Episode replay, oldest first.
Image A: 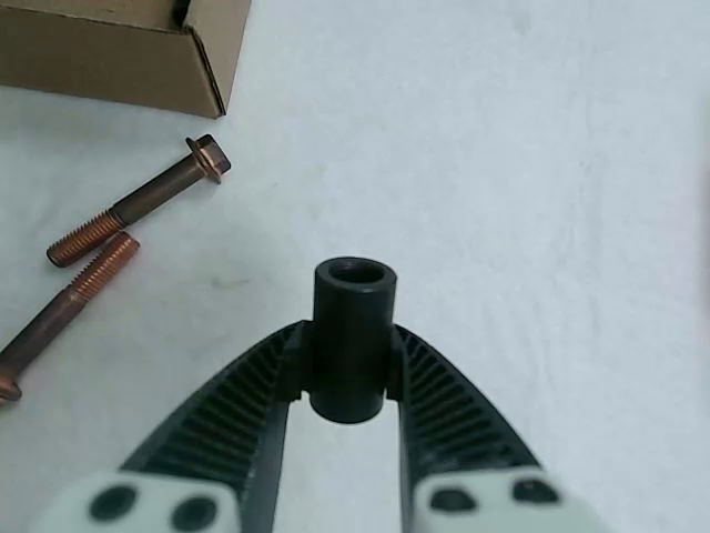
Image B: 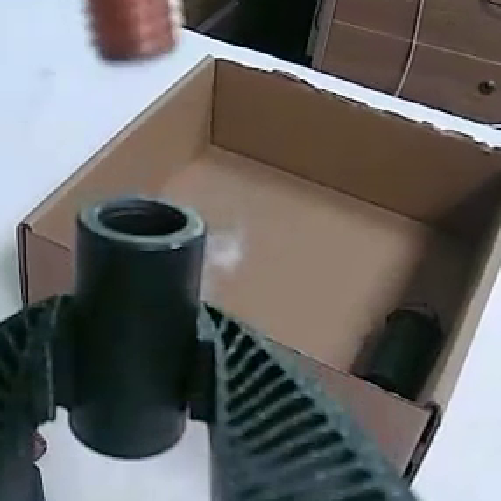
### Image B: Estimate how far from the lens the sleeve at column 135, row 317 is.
~0.119 m

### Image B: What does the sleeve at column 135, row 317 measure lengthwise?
~0.043 m

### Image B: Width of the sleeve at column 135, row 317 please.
~0.020 m

